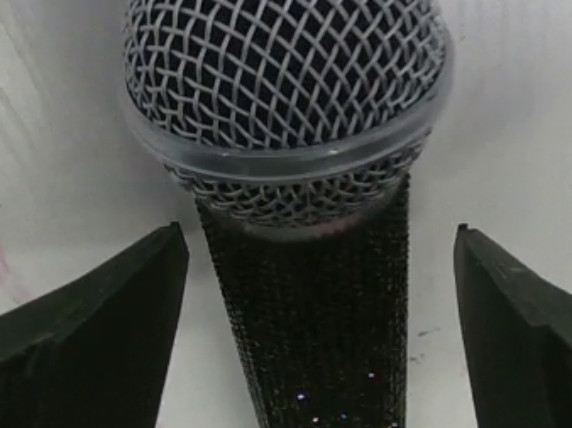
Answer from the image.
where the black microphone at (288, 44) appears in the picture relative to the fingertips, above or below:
above
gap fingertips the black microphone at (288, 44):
6.8 cm
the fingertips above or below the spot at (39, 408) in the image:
above
